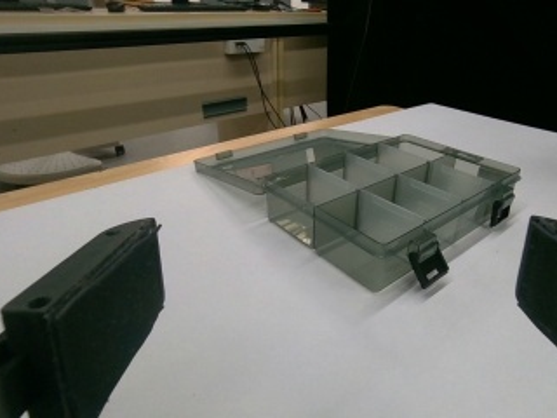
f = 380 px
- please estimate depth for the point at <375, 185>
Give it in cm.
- It's 30.5 cm away.
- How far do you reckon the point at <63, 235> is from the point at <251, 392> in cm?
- Roughly 21.9 cm.
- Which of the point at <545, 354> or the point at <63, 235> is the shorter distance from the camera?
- The point at <545, 354>, I think.
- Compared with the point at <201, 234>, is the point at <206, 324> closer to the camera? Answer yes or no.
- Yes
